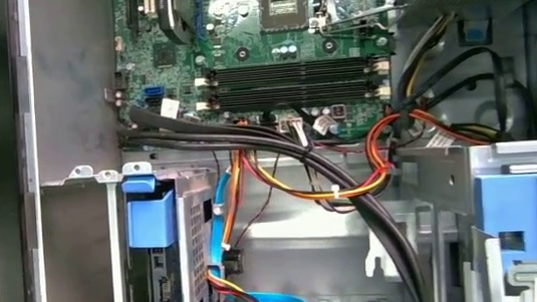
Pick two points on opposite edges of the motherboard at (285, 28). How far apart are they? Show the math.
Real size ~ 24.1 cm
Endpoints: (114, 28), (385, 28)
Size in the image = 385 - 114 = 271 px
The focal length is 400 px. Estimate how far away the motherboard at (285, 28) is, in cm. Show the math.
Distance from the camera = focal length * real size / size in the image = 400 * 24.1 / 271 = 35.6 cm
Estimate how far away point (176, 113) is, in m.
0.291
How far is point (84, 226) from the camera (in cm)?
31.0
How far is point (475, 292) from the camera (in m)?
0.184
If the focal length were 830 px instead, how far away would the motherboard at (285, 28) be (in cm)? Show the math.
Distance from the camera = focal length * real size / size in the image = 830 * 24.1 / 271 = 73.8 cm
